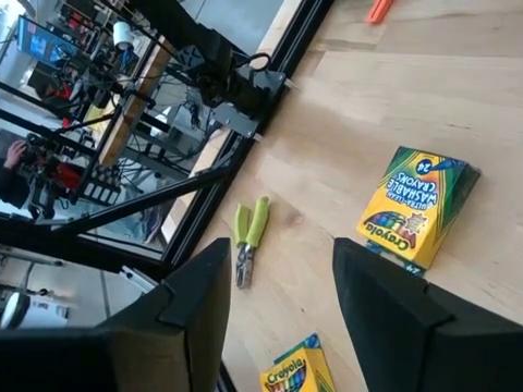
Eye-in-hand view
> To grasp the yellow-and-green cardboard crayon box @ (421,195), what opening width is needed?
1: 4.3 cm
2: 7.6 cm
2
> Work out how far the yellow-and-green cardboard crayon box @ (421,195) is from the camera's viewpoint.
1: 46.7 cm
2: 32.2 cm
2
